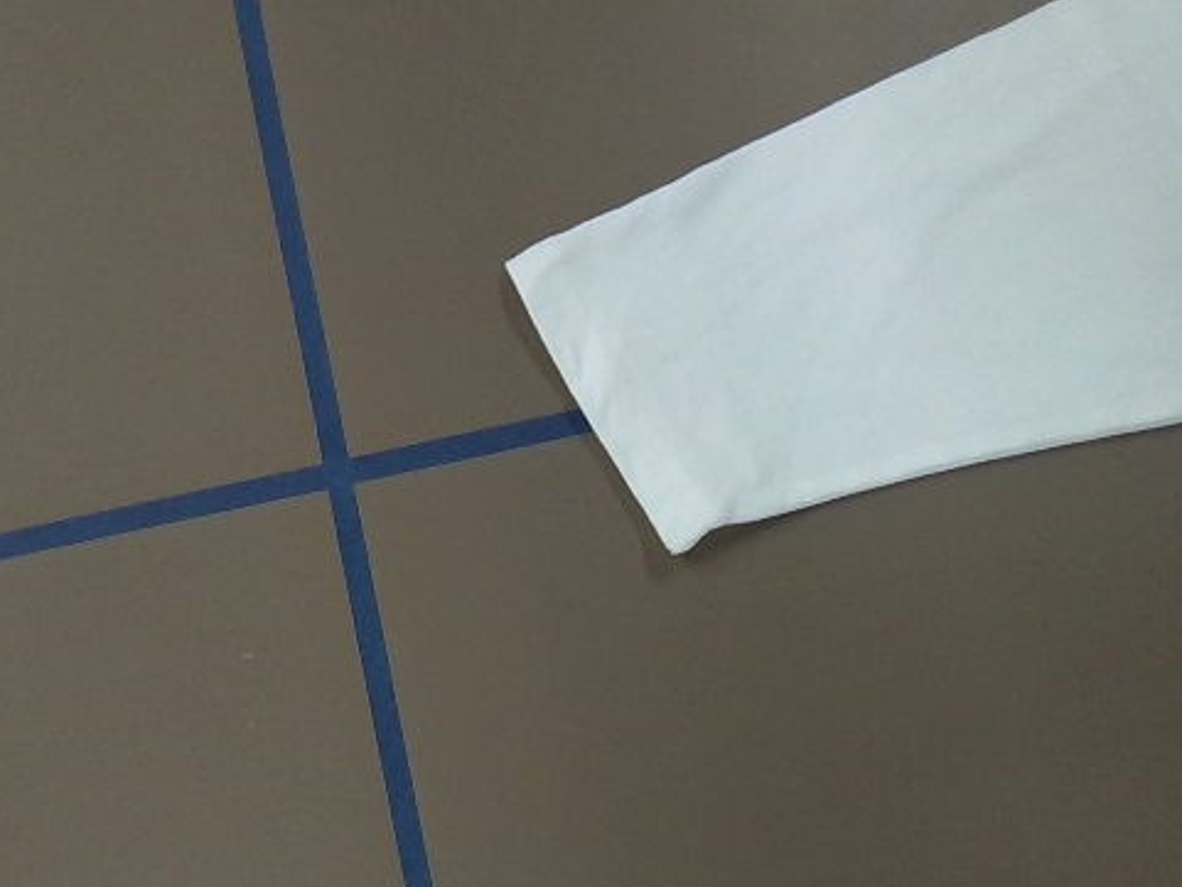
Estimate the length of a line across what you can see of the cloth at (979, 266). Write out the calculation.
Physical size ≈ 15.4 cm
Edge pixels: (894, 77), (1059, 443)
Size in the image = √((1059 − 894)² + (443 − 77)²) = 401 px
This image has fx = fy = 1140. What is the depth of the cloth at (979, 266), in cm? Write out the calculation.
Depth = focal length × physical size / size in the image = 1140 × 15.4 / 401 = 43.8 cm
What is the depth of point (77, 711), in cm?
42.6
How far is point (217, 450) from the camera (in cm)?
43.5
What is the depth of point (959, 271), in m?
0.434
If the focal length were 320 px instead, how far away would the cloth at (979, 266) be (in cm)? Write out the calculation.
Depth = focal length × physical size / size in the image = 320 × 15.4 / 401 = 12.3 cm
